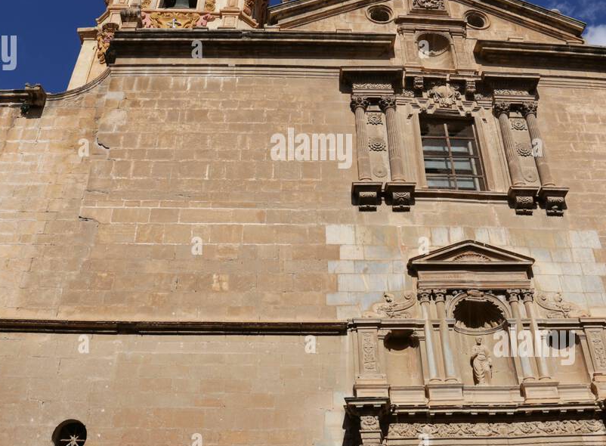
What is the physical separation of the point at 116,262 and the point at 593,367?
323 inches

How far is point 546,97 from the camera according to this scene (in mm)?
13418

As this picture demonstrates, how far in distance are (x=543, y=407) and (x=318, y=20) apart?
986cm

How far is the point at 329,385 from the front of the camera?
9.88 meters

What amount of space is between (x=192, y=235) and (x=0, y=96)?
546 centimetres

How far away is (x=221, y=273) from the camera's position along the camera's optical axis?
10762 millimetres

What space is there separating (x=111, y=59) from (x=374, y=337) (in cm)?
836

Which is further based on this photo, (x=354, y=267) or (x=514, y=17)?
(x=514, y=17)

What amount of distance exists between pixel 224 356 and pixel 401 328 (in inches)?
116

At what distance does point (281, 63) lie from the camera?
13.4m

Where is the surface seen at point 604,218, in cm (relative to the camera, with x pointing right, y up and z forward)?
(579, 9, 1178)

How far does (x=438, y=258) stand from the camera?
429 inches

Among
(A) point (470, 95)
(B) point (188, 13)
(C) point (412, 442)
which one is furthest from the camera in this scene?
(B) point (188, 13)

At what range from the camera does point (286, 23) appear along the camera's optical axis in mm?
14570

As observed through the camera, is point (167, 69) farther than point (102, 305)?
Yes

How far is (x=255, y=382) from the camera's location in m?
9.86

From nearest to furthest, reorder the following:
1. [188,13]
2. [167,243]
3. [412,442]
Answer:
[412,442] → [167,243] → [188,13]

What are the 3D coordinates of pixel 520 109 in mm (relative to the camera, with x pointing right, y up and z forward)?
(4654, 2415, 12950)

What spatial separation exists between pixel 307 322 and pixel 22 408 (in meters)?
4.53

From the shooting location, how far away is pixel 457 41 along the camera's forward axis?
14.0 metres

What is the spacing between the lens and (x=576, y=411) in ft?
31.4

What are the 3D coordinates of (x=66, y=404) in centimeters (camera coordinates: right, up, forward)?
(-360, -274, 963)

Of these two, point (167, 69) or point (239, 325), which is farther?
point (167, 69)
